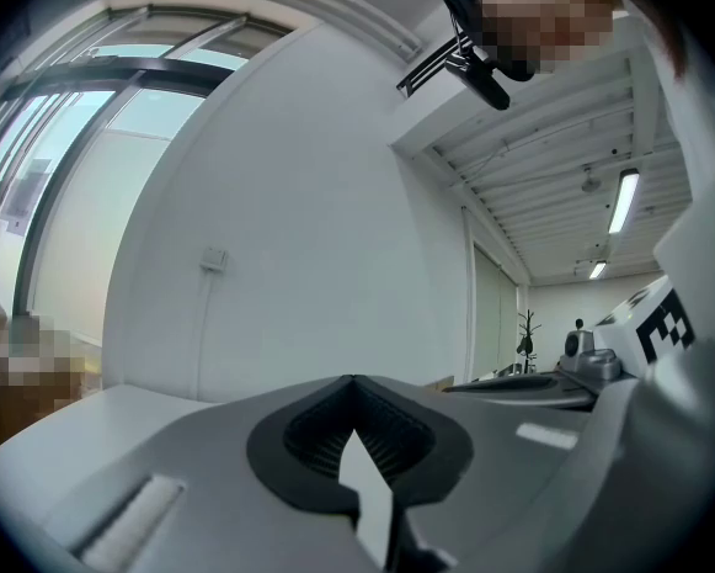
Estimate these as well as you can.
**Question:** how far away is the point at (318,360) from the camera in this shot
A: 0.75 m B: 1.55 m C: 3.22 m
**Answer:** A

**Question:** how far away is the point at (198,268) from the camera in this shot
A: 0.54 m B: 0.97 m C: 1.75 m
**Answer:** A

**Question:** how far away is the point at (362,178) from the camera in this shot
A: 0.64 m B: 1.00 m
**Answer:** B

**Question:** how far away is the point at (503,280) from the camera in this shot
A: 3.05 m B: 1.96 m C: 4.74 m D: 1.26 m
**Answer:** A

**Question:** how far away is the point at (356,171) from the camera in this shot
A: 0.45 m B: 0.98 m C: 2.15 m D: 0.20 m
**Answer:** B

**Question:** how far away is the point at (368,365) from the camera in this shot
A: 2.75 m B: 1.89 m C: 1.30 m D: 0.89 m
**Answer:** D

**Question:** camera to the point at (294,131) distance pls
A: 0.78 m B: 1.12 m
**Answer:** A

